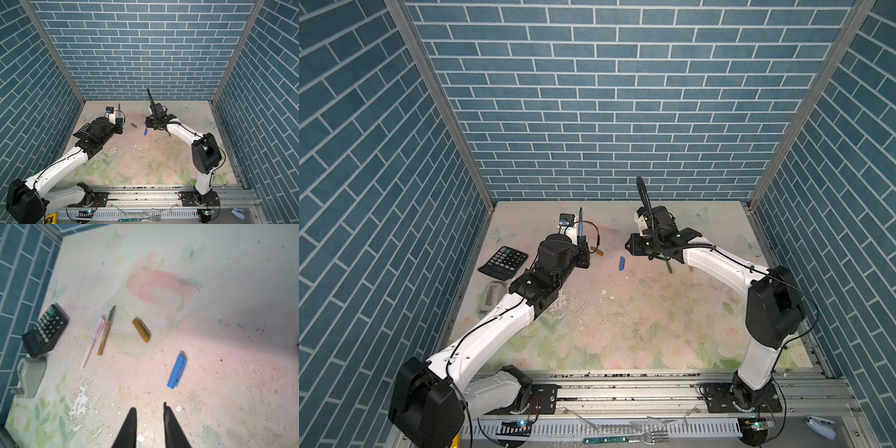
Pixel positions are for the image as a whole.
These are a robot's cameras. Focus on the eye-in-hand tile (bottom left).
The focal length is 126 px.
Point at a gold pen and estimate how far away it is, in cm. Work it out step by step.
Location: (105, 334)
Edges: (99, 355), (114, 305)
Span in pixels = sqrt((114 - 99)**2 + (355 - 305)**2) = 52 px
Physical span ~ 12.3 cm
Depth = focal length * physical span / span in pixels = 126 * 12.3 / 52 = 29.8 cm
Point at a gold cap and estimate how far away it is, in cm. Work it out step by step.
Location: (141, 330)
Edges: (134, 317), (149, 340)
Span in pixels = sqrt((149 - 134)**2 + (340 - 317)**2) = 27 px
Physical span ~ 5.8 cm
Depth = focal length * physical span / span in pixels = 126 * 5.8 / 27 = 27.1 cm
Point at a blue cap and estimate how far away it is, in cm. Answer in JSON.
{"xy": [177, 371], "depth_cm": 22.3}
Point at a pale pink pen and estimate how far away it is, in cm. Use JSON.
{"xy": [93, 342], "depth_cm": 33.0}
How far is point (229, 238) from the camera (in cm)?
23.5
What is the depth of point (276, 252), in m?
0.201
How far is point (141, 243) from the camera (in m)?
0.324
